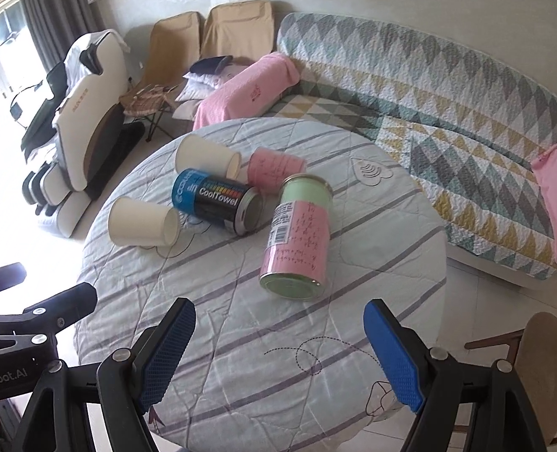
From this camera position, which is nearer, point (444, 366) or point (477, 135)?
point (444, 366)

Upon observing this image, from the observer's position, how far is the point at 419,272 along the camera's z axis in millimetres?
280

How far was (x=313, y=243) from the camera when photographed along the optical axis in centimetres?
25.3

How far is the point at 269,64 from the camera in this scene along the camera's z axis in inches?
42.07

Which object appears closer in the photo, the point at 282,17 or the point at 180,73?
the point at 282,17

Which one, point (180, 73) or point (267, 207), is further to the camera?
point (180, 73)

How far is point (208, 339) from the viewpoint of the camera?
0.261 metres

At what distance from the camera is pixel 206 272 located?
0.311 meters

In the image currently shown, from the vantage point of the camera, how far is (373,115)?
110.4 cm

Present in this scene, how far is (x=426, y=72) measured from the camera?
894 millimetres

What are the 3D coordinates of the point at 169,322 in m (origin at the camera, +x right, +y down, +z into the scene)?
(-0.044, 0.039, 0.093)

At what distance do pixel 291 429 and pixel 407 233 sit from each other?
271 mm

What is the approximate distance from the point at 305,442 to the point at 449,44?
145.3cm

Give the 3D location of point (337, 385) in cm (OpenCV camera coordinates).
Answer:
(5.9, 16.0, 22.0)

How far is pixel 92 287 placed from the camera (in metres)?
0.118

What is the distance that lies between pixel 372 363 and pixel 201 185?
0.288 meters

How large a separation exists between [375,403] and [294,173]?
0.287 metres
